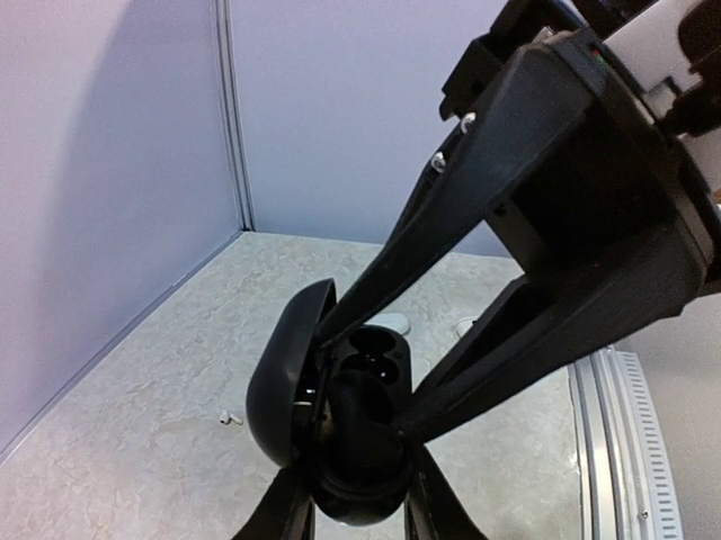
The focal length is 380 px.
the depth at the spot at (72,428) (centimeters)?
40.1 cm

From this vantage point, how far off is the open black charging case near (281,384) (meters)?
0.075 m

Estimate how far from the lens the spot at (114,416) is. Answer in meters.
0.428 m

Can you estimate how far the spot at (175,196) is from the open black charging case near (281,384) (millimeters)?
758 mm

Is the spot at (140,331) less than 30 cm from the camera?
No

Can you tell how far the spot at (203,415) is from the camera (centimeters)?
44.2 cm

